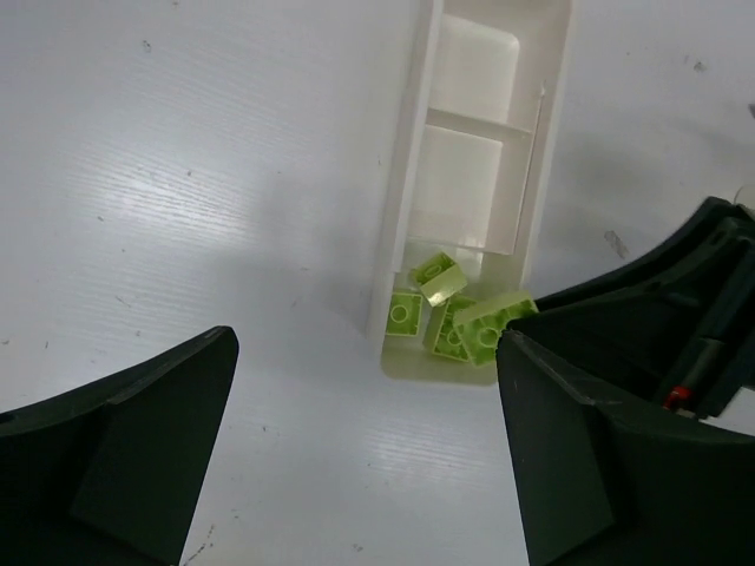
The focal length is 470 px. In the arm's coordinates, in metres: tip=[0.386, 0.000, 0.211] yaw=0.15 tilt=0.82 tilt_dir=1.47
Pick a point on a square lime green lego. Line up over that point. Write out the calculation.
Square lime green lego: at (405, 313)
Spot straight below the gripper: (302, 284)
Offset right in the image ≈ 0.072 m
Offset up in the image ≈ -0.020 m
Image right, in the arm's axes = (cos(yaw), sin(yaw)) = (cos(0.15), sin(0.15)) = (0.989, 0.149)
Image up, in the arm's axes = (-sin(yaw), cos(yaw)) = (-0.149, 0.989)
Move = offset right × image right + offset up × image up = 0.072 × (0.989, 0.149) + (-0.020) × (-0.149, 0.989) = (0.074, -0.009) m
Target = tip + move = (0.386, 0.000) + (0.074, -0.009) = (0.460, -0.009) m
Distance to move = √(0.074² + (-0.009)²) = 0.075 m
Lined up before moving (within 0.02 m)? 0.075 ≥ 0.02, so no
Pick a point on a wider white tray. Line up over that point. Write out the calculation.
Wider white tray: at (470, 168)
Spot straight below the gripper: (302, 284)
Offset right in the image ≈ 0.128 m
Offset up in the image ≈ 0.089 m
Image right, in the arm's axes = (cos(yaw), sin(yaw)) = (cos(0.15), sin(0.15)) = (0.989, 0.149)
Image up, in the arm's axes = (-sin(yaw), cos(yaw)) = (-0.149, 0.989)
Move = offset right × image right + offset up × image up = 0.128 × (0.989, 0.149) + 0.089 × (-0.149, 0.989) = (0.113, 0.107) m
Target = tip + move = (0.386, 0.000) + (0.113, 0.107) = (0.499, 0.107) m
Distance to move = √(0.113² + 0.107²) = 0.156 m
Lined up before moving (within 0.02 m)? 0.156 ≥ 0.02, so no
